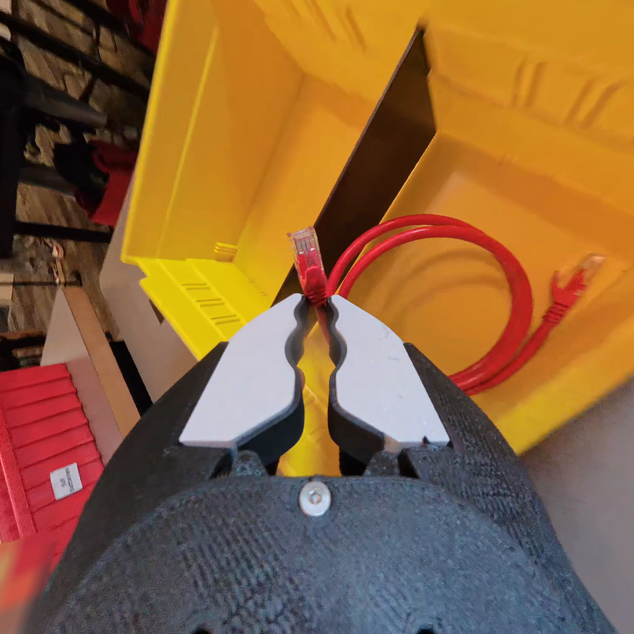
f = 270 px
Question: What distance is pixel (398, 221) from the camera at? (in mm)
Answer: 158 millimetres

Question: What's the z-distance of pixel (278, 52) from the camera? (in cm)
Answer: 19.7 centimetres

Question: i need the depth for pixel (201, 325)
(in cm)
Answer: 20.3 centimetres

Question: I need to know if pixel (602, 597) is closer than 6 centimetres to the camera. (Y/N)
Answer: N

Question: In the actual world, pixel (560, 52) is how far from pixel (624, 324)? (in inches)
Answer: 4.2 inches

